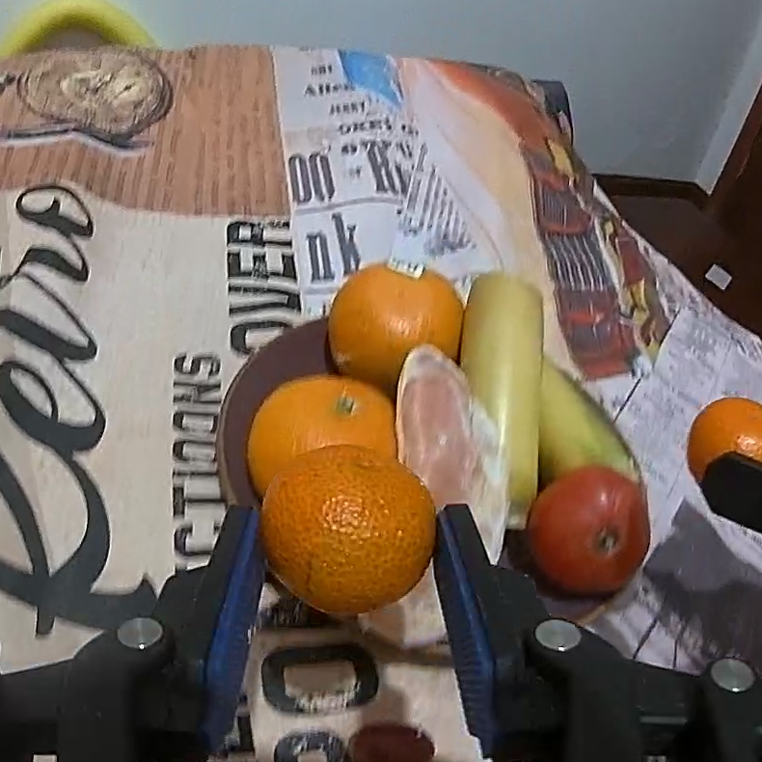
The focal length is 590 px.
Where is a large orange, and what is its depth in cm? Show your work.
Pixel: (348, 522)
Edges: (329, 446), (370, 610)
Size in pixels = √((370 - 329)² + (610 - 446)²) = 169 px
True size ≈ 3.4 cm
Distance from the camera = focal length · true size / size in pixels = 590 · 3.4 / 169 = 11.9 cm
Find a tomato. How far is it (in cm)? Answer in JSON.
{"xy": [589, 526], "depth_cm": 19.2}
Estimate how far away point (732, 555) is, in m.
0.250
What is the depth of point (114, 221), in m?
0.339
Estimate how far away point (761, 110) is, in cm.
157.5
